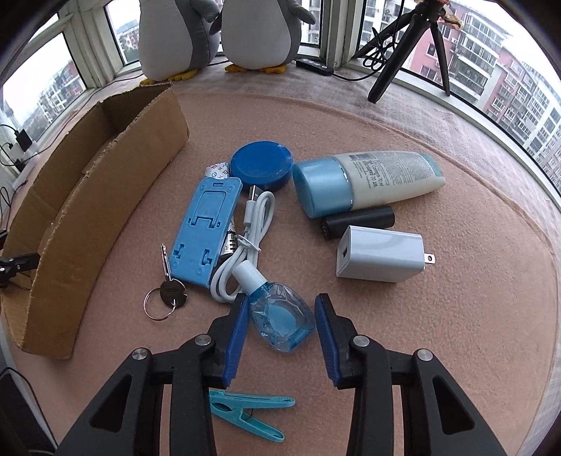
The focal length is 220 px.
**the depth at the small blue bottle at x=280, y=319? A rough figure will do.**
109 millimeters

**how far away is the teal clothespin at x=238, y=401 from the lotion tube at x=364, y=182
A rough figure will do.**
154 millimeters

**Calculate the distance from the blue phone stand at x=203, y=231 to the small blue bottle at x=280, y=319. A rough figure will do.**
74 millimeters

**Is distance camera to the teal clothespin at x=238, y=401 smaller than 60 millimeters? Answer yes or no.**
no

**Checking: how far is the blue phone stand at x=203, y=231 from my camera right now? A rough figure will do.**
135 millimeters

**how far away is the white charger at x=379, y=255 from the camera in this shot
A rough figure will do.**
105 millimeters

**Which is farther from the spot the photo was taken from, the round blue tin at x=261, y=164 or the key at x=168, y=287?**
the round blue tin

